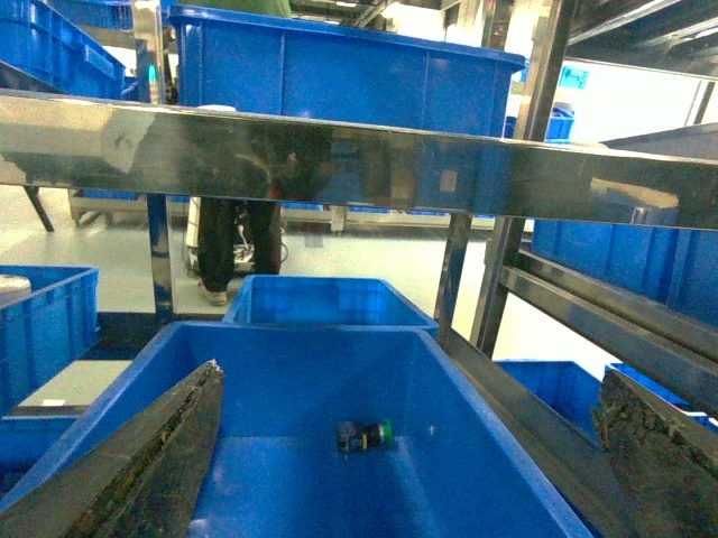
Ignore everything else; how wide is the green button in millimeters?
37 millimeters
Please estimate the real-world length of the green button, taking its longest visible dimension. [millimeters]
78 millimeters
